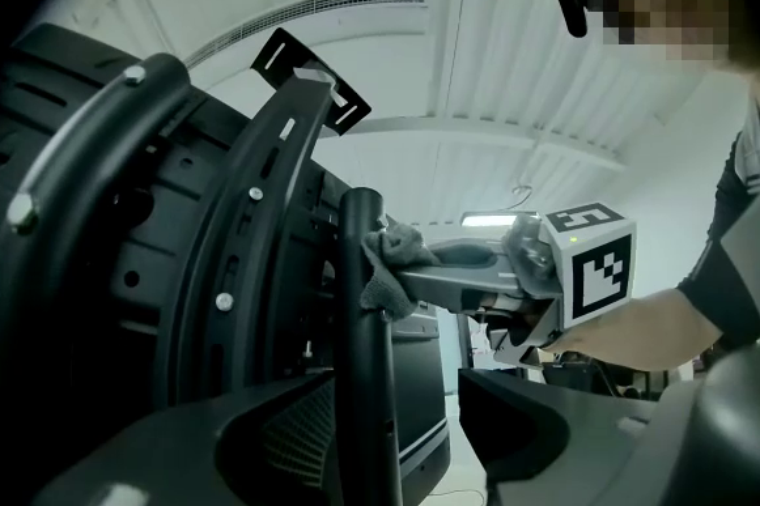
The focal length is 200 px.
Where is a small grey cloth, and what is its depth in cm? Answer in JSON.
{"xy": [397, 247], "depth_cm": 15.6}
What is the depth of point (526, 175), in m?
1.863
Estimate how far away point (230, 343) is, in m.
0.101
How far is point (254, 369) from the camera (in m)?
0.108
